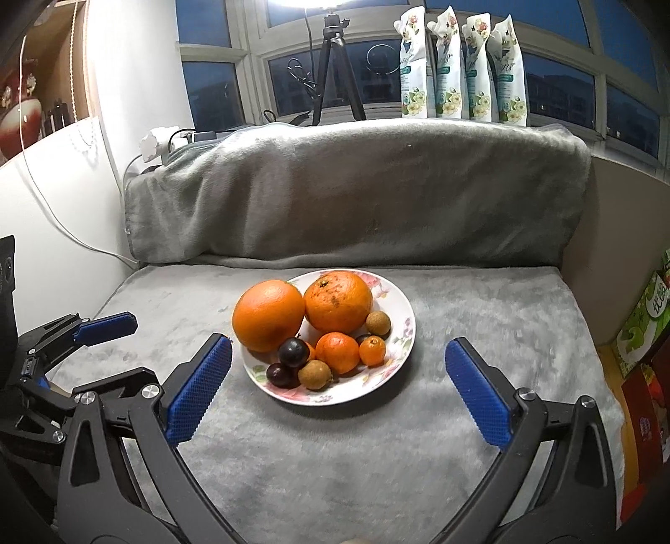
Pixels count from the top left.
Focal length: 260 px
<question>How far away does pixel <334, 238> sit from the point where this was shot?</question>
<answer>about 0.369 meters</answer>
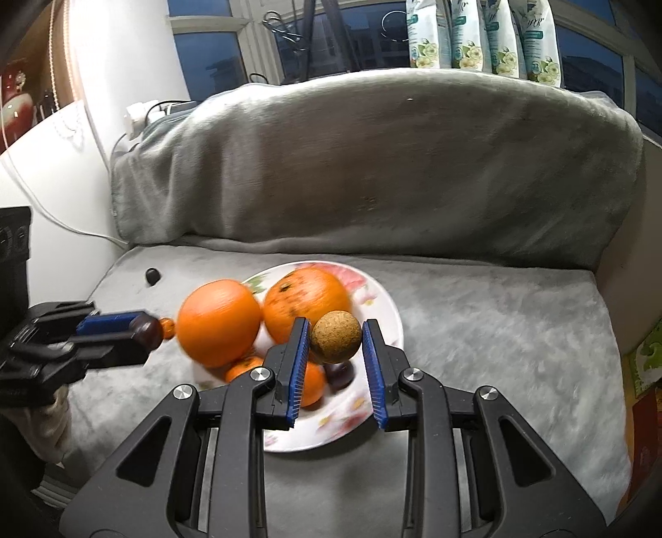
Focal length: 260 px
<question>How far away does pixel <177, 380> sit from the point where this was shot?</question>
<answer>about 0.202 meters</answer>
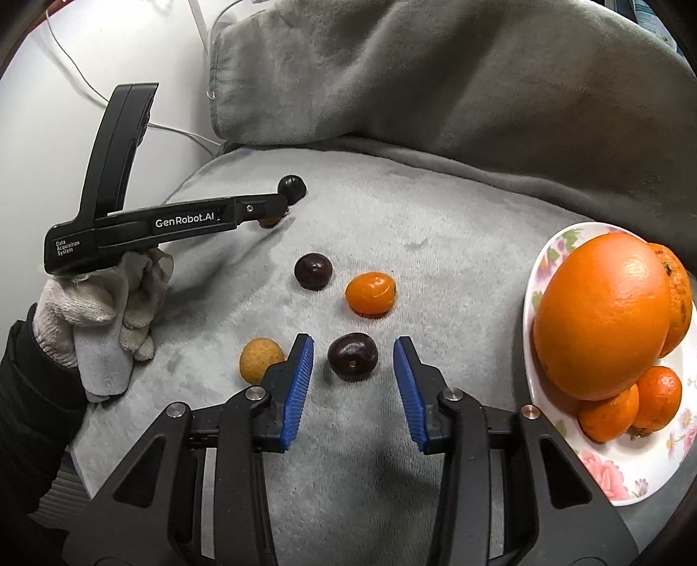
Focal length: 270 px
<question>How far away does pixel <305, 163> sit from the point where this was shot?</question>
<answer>about 0.277 meters</answer>
